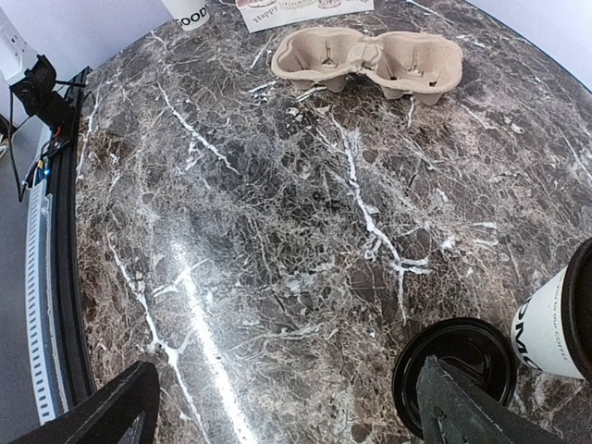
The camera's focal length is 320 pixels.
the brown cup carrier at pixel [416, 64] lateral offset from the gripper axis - 15.3 cm to the right
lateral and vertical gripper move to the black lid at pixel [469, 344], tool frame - 12.8 cm to the right / 7.1 cm down
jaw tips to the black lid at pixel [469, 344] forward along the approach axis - 7.0 cm
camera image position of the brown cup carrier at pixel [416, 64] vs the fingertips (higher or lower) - higher
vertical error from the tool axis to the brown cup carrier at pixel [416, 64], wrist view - 11.8 cm up
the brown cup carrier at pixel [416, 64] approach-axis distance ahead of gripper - 31.3 cm
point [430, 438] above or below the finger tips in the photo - below
